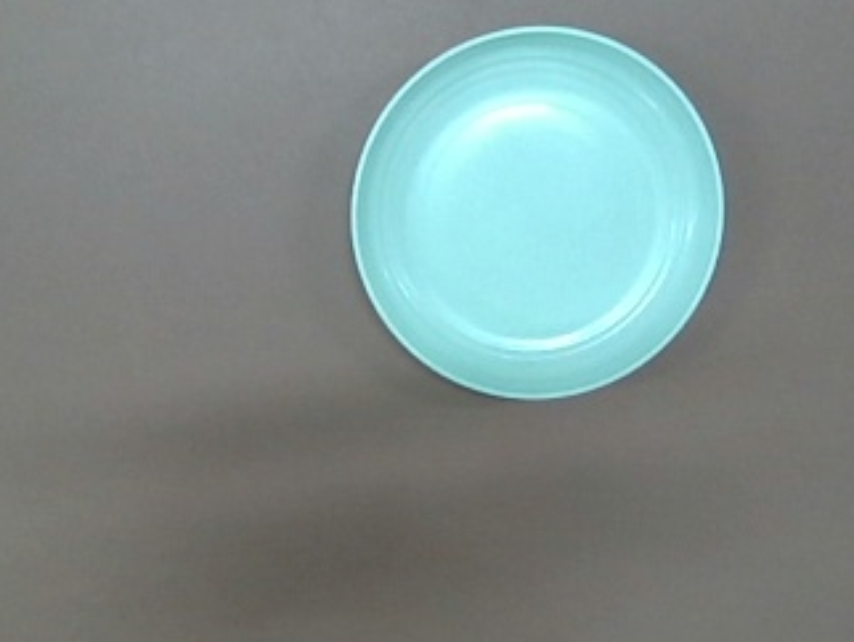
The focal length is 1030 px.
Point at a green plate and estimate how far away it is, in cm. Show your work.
Position in the image: (539, 187)
Edges: (537, 27), (537, 396)
Size in pixels = 396 − 27 = 369 px
Physical size ≈ 19.5 cm
Depth = focal length × physical size / size in pixels = 1030 × 19.5 / 369 = 54.4 cm
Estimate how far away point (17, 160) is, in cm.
55.9
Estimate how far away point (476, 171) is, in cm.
55.7
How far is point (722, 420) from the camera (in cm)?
58.3
